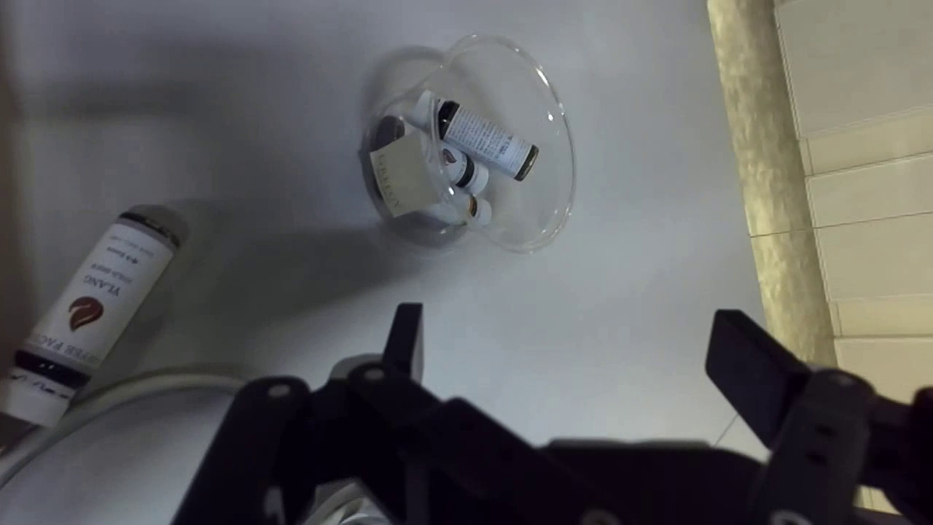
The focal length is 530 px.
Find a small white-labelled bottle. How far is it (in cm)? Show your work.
Location: (60, 356)
Edge pixels: (14, 416), (169, 210)
Apparent size = sqrt((169 - 14)^2 + (416 - 210)^2) = 258 px
Actual size ≈ 9.4 cm
Distance from the camera = focal length * actual size / apparent size = 530 * 9.4 / 258 = 19.3 cm
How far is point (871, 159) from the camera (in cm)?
238.9
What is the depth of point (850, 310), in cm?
256.9
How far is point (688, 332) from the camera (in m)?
0.60
